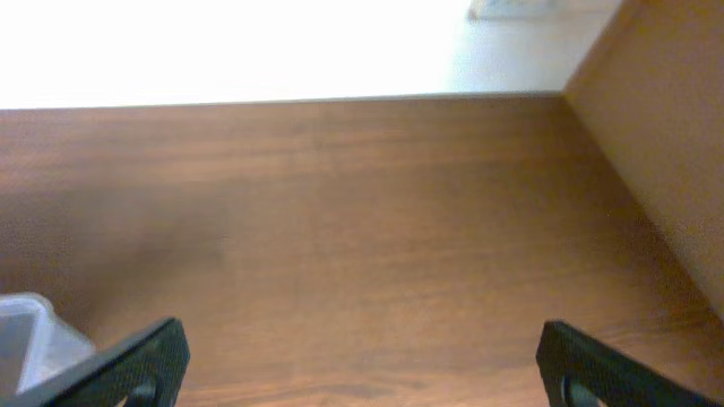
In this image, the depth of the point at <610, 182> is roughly 54 centimetres.
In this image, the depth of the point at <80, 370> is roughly 7 centimetres.
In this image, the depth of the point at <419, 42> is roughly 53 centimetres.
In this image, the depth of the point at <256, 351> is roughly 36 centimetres.
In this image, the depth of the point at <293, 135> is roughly 53 centimetres.
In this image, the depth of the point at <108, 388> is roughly 7 centimetres.
